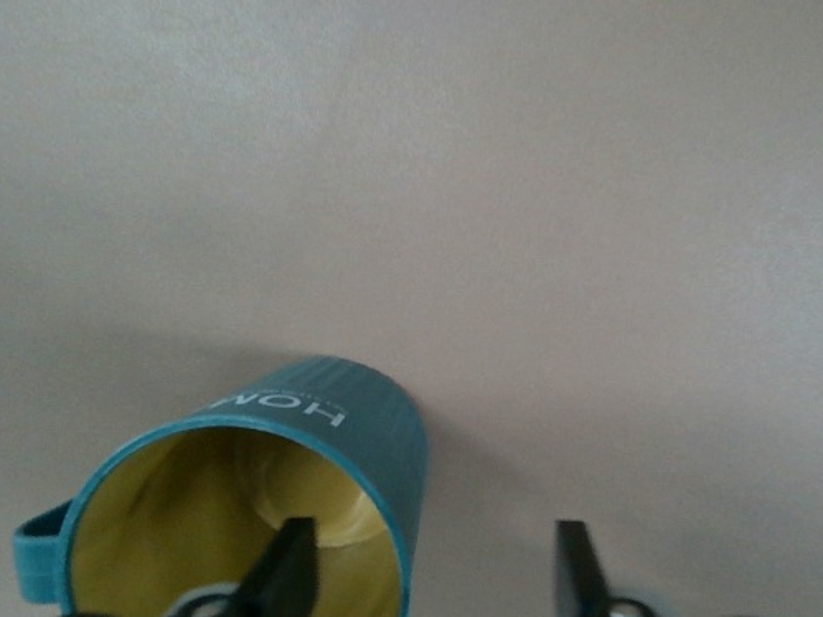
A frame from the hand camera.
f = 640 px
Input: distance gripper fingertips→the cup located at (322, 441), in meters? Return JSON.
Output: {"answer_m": 0.044}
